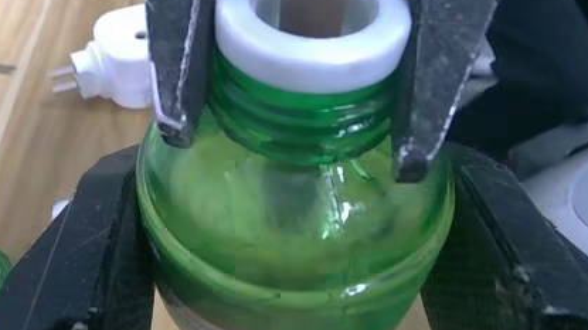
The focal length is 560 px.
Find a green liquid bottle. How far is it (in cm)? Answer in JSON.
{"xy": [296, 255], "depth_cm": 6.3}
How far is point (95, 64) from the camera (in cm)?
33.4
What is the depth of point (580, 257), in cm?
6.3
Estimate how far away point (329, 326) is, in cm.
6.7
